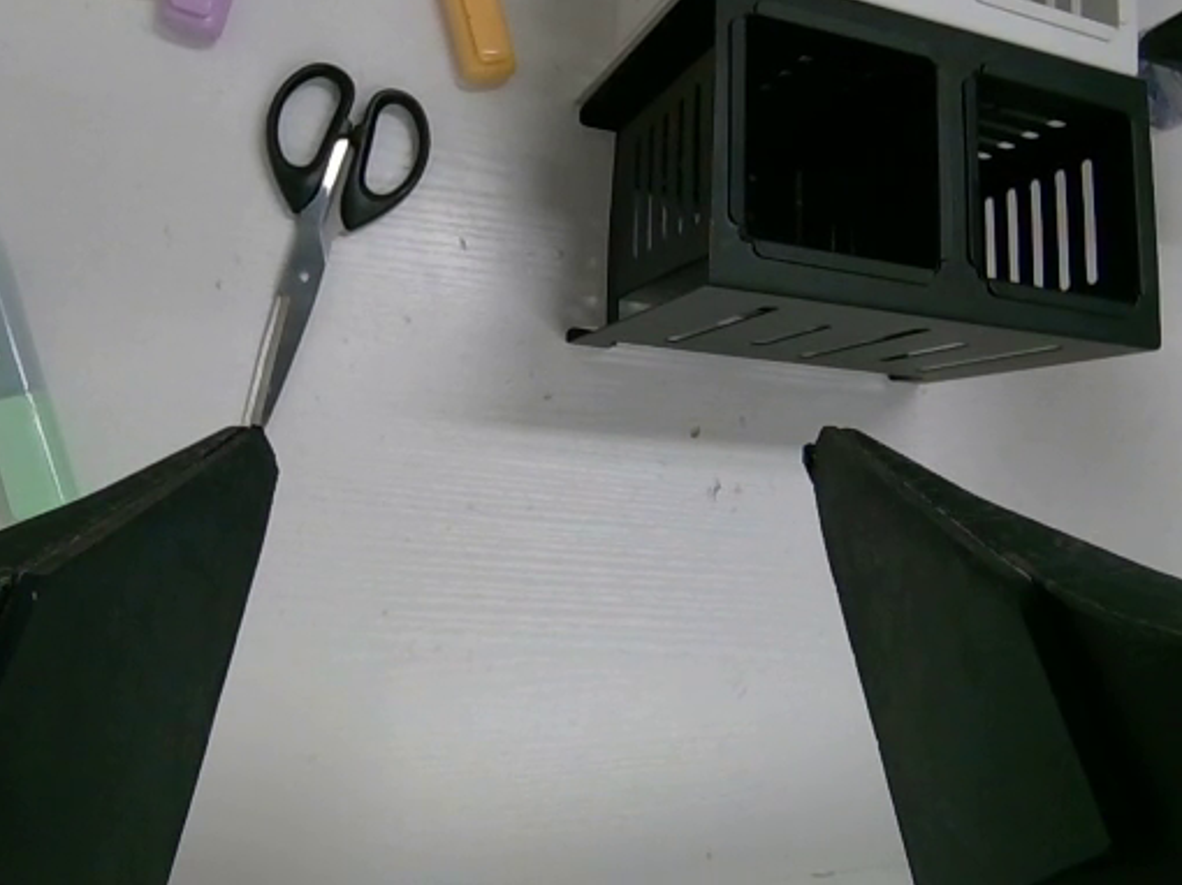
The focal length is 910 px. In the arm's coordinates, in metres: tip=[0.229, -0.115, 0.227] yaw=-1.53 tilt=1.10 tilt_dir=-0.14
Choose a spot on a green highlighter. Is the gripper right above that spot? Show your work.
Green highlighter: at (1, 378)
Spot straight below the gripper: (374, 484)
Offset right in the picture: about -0.128 m
Offset up in the picture: about 0.034 m
Picture right, in the arm's axes = (cos(yaw), sin(yaw)) = (cos(-1.53), sin(-1.53)) = (0.041, -0.999)
Picture up, in the arm's axes = (-sin(yaw), cos(yaw)) = (0.999, 0.041)
Move = offset right * picture right + offset up * picture up = -0.128 * (0.041, -0.999) + 0.034 * (0.999, 0.041) = (0.029, 0.129) m
Target = tip + move = (0.229, -0.115) + (0.029, 0.129) = (0.258, 0.014) m
Length of the move = sqrt(0.029^2 + 0.129^2) = 0.132 m
Lined up (within 0.02 m)? 0.132 >= 0.02, so no
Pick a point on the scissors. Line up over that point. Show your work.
Scissors: at (320, 184)
Spot straight below the gripper: (374, 484)
Offset right in the picture: about -0.026 m
Offset up in the picture: about 0.117 m
Picture right, in the arm's axes = (cos(yaw), sin(yaw)) = (cos(-1.53), sin(-1.53)) = (0.041, -0.999)
Picture up, in the arm's axes = (-sin(yaw), cos(yaw)) = (0.999, 0.041)
Move = offset right * picture right + offset up * picture up = -0.026 * (0.041, -0.999) + 0.117 * (0.999, 0.041) = (0.116, 0.031) m
Target = tip + move = (0.229, -0.115) + (0.116, 0.031) = (0.345, -0.084) m
Length of the move = sqrt(0.116^2 + 0.031^2) = 0.120 m
Already lined up (within 0.02 m)? 0.120 >= 0.02, so no
